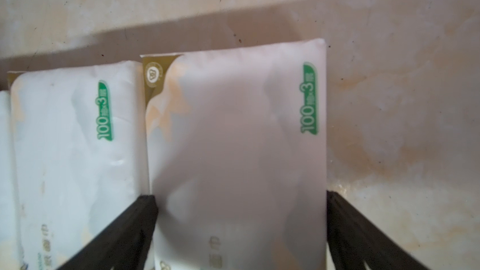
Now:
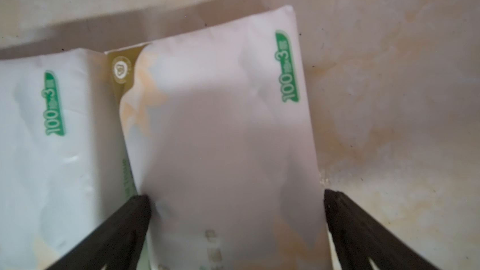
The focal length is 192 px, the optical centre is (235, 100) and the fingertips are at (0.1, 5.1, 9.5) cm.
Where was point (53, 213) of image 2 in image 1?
[100, 210]
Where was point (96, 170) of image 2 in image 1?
[138, 175]
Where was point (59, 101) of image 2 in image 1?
[110, 109]
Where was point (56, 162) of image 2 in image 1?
[105, 164]
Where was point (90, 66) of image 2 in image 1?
[136, 77]
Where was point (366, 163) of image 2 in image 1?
[395, 181]
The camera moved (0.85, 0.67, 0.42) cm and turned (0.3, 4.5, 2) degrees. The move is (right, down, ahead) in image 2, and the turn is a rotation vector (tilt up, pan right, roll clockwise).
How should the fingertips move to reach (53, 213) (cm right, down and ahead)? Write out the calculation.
Same point in image 1: (100, 210)
Lens distortion: small
Without the rotation = (100, 210) rotated by (-0.3, -4.5, -2) degrees = (80, 223)
Parallax in x = 80 - 53 = 27 px
Pixels from centre = 80 - 235 = -155 px
Depth = (focal length · move right - pixels from centre · move ahead) / parallax = (192 · 0.85 - (-155) · 0.42) / 27 = (163.2 - (-65.1)) / 27 = 228.3 / 27 = 8.5 cm
Right of the camera ≈ -8.1 cm
Down from the camera ≈ 4.7 cm
From the fingertips = (right, down, depth) - fingertips = (-8.1, 4.7, 8.5) - (0.1, 5.1, 9.5) = (-8.2, -0.4, -1.0) cm
Between the fingers? no
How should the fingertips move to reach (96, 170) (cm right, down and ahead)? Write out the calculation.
Same point in image 1: (138, 175)
Lens distortion: small
Without the rotation = (138, 175) rotated by (-0.3, -4.5, -2) degrees = (121, 183)
Parallax in x = 121 - 96 = 25 px
Pixels from centre = 121 - 235 = -114 px
Depth = (focal length · move right - pixels from centre · move ahead) / parallax = (192 · 0.85 - (-114) · 0.42) / 25 = (163.2 - (-47.88)) / 25 = 211.08 / 25 = 8.4 cm
Right of the camera ≈ -6.1 cm
Down from the camera ≈ 2.9 cm
From the fingertips = (right, down, depth) - fingertips = (-6.1, 2.9, 8.4) - (0.1, 5.1, 9.5) = (-6.2, -2.2, -1.1) cm
Between the fingers? no
